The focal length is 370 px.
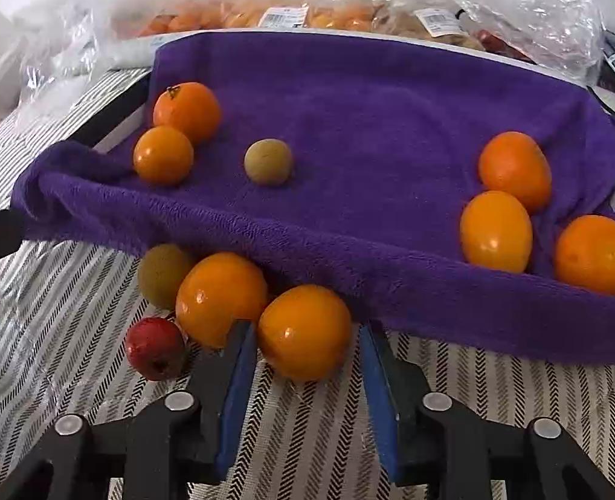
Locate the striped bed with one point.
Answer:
[573, 430]

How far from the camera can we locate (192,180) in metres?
0.197

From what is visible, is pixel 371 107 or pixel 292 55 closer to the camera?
pixel 371 107

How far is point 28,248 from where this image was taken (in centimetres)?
17.9

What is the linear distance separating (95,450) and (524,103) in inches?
11.71

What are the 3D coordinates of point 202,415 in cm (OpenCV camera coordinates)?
(-2.4, 3.7, 7.6)

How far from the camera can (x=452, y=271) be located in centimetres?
11.2

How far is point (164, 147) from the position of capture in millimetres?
179

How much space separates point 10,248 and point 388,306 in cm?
15.5

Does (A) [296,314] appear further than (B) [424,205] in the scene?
No

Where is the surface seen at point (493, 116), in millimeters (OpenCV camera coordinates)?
(127, -90, 220)

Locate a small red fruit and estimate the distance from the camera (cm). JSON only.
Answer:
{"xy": [154, 348], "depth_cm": 12.0}

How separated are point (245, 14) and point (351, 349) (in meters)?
0.376

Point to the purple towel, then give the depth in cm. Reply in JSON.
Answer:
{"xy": [362, 115], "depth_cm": 22.9}

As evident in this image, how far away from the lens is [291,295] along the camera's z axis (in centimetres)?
12.1

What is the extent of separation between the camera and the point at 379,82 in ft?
0.834

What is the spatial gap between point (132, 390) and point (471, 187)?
0.183 meters

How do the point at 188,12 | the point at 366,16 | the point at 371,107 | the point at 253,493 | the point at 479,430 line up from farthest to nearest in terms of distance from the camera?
the point at 188,12
the point at 366,16
the point at 371,107
the point at 253,493
the point at 479,430

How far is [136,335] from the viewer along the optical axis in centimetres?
12.1

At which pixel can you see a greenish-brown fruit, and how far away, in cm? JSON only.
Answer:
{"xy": [164, 275], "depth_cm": 13.9}

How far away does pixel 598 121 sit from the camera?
0.605ft

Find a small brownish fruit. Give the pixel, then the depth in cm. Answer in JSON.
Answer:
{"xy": [268, 162], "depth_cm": 17.8}
